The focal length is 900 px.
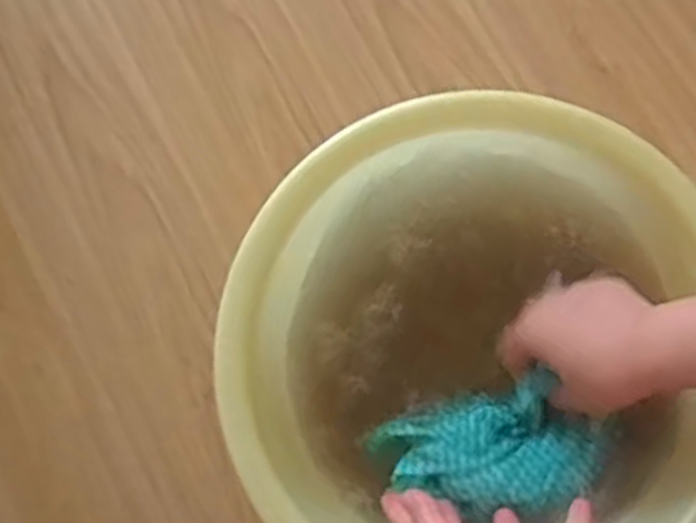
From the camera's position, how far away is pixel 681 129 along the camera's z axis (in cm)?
67.2

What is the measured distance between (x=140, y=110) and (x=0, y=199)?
0.12 metres

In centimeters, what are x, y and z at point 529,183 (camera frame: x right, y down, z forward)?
(12.6, -5.4, 61.7)

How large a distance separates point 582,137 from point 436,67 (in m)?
0.16

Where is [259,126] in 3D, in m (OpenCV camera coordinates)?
(-0.067, -0.103, 0.693)

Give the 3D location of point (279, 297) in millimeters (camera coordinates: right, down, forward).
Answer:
(-45, 24, 616)

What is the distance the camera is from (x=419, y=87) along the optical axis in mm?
692

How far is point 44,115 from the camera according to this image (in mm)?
702

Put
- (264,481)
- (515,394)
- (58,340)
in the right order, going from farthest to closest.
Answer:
1. (58,340)
2. (515,394)
3. (264,481)

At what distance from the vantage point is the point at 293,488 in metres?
0.54

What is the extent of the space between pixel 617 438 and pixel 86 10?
511 millimetres

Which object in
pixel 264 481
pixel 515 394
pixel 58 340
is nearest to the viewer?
pixel 264 481

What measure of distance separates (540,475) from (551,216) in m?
0.17

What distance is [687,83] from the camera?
2.233 ft

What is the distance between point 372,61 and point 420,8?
0.194 feet

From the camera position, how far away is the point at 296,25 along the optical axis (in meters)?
0.71

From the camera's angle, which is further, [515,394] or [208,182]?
[208,182]

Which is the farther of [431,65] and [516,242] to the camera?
[431,65]

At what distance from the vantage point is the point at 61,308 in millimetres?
672

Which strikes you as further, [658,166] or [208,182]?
[208,182]

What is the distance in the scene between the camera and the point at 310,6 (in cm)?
71.6

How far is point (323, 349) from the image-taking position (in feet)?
2.00

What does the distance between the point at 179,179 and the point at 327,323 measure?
0.17 m
